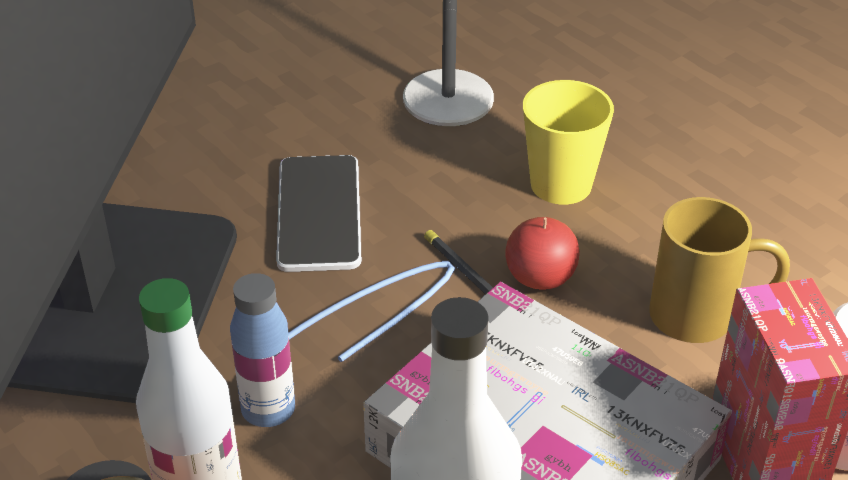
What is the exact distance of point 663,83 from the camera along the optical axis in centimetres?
136.9

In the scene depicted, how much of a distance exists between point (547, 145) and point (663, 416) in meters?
0.30

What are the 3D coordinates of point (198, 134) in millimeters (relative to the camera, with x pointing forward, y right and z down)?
(1305, -220, -103)

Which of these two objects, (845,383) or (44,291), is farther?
(44,291)

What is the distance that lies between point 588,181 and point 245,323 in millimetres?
391

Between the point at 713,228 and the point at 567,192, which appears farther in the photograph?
the point at 567,192

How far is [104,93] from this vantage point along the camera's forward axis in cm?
105.3

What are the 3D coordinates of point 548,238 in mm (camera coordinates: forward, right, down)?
(1110, 103, -1)

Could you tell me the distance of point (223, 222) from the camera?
3.918 ft

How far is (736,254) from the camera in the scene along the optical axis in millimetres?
1039

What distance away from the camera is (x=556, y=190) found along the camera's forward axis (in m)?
1.22

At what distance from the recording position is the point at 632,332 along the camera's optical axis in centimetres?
110.8

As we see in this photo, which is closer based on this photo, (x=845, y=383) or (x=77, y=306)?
(x=845, y=383)

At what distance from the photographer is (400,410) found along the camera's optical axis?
3.182 feet

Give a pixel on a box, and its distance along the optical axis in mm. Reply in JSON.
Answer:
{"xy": [569, 402], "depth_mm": 976}

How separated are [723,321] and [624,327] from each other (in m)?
0.08

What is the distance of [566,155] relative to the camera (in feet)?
3.87

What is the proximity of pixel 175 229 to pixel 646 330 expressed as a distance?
0.42m
